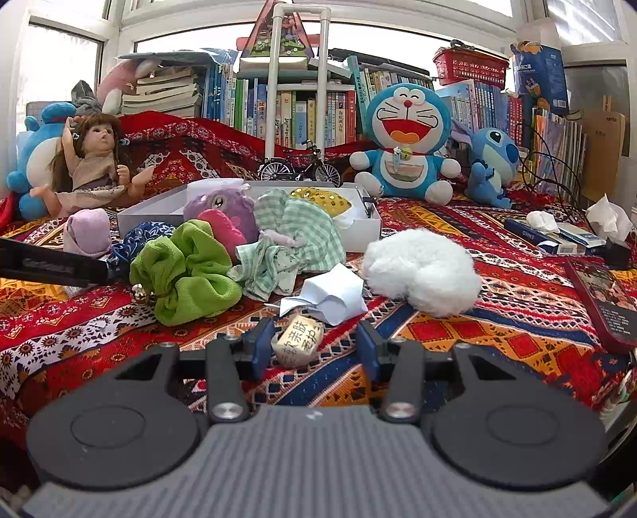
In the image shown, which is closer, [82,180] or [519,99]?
[82,180]

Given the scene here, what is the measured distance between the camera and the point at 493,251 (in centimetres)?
31.4

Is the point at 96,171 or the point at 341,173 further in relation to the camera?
the point at 341,173

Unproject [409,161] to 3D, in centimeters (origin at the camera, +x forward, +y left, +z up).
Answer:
(53.3, -18.1, 17.9)

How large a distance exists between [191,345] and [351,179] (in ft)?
1.868

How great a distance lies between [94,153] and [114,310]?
427 millimetres

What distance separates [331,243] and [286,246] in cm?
3.8

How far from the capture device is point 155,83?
54.1cm

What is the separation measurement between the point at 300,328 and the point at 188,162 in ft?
1.830

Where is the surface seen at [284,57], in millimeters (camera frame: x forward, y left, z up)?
(586, 72, 462)

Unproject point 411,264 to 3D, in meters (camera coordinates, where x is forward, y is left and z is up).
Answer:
(0.198, -0.066, -0.007)

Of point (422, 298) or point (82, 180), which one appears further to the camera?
point (82, 180)

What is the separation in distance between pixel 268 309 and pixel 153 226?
0.490ft

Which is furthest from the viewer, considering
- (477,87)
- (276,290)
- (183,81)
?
(477,87)

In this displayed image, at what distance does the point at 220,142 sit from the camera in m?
0.588

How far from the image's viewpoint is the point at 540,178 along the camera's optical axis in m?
0.606

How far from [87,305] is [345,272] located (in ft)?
0.648

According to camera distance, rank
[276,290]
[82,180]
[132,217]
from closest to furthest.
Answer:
[276,290], [132,217], [82,180]

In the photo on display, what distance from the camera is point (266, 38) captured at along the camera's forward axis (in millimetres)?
595

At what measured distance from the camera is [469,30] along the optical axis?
2.151 feet

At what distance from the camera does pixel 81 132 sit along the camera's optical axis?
39.8 centimetres

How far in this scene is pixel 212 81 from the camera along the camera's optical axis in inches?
21.60

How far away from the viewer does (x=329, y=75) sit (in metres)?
0.586
